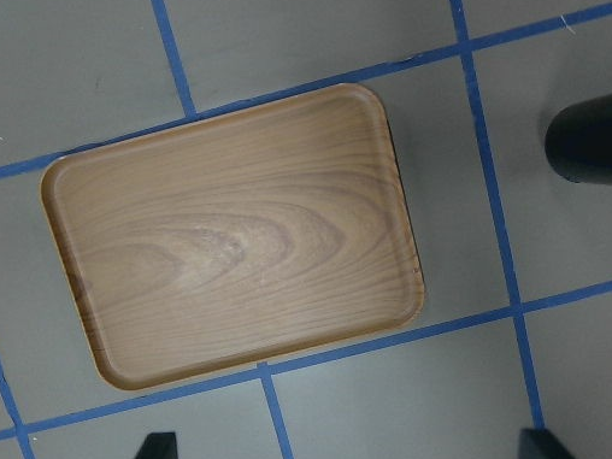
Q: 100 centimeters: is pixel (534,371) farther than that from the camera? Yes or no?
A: No.
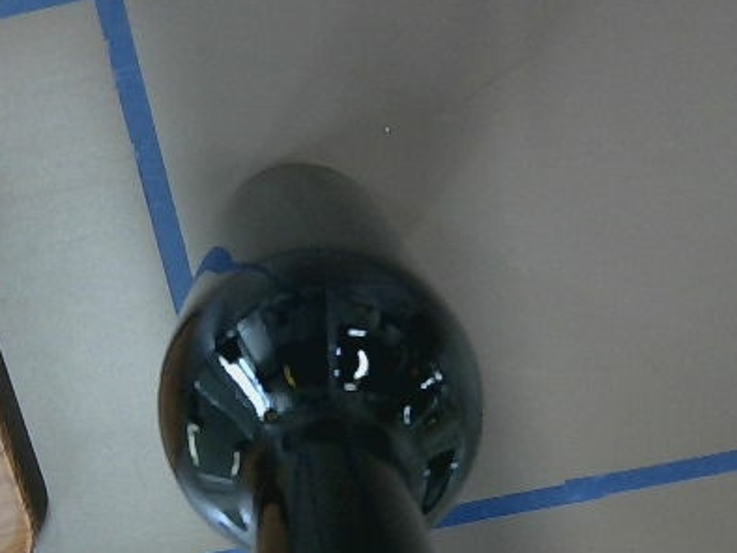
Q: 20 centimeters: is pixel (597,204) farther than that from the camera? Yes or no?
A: Yes.
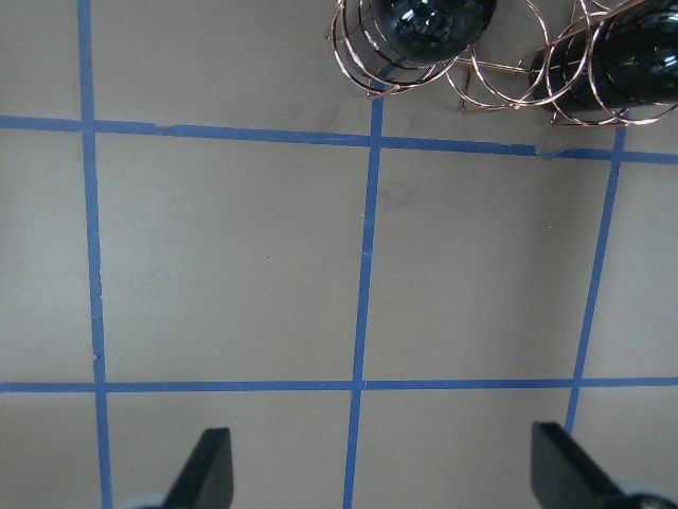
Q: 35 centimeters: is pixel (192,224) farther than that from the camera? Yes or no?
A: Yes.
